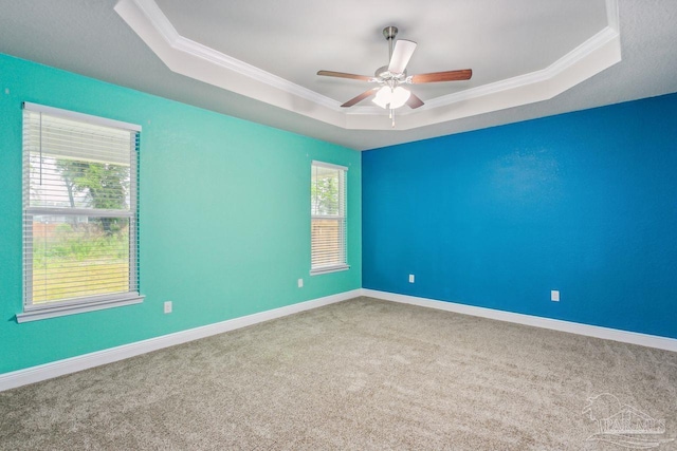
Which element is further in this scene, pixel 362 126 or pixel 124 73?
pixel 362 126

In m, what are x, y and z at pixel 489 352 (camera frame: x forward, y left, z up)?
(3.16, -1.45, -1.22)

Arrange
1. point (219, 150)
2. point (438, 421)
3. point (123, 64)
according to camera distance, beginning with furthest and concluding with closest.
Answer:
point (219, 150) → point (123, 64) → point (438, 421)

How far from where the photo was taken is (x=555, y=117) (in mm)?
3889

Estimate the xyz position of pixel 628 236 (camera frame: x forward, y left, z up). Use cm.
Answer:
(346, -307, -11)

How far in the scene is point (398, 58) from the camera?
2391mm

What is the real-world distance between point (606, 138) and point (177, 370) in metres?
4.88

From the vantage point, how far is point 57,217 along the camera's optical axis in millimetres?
2711

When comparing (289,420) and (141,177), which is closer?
(289,420)

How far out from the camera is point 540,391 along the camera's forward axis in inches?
94.9

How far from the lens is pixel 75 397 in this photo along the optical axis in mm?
2320

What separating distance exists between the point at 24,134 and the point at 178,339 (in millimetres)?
2205

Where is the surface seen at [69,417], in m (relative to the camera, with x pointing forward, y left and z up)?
(2.08, 1.71, -1.22)

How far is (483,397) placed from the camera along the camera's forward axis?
2318 millimetres

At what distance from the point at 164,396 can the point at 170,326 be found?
114cm

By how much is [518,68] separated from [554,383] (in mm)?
2895

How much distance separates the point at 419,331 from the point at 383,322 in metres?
0.50

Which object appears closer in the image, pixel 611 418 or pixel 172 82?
pixel 611 418

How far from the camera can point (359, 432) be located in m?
1.93

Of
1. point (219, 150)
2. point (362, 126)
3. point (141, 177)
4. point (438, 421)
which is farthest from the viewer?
point (362, 126)

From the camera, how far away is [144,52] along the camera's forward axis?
2.44 meters

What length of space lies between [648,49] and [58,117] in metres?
4.60

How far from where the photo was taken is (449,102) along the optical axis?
406 cm
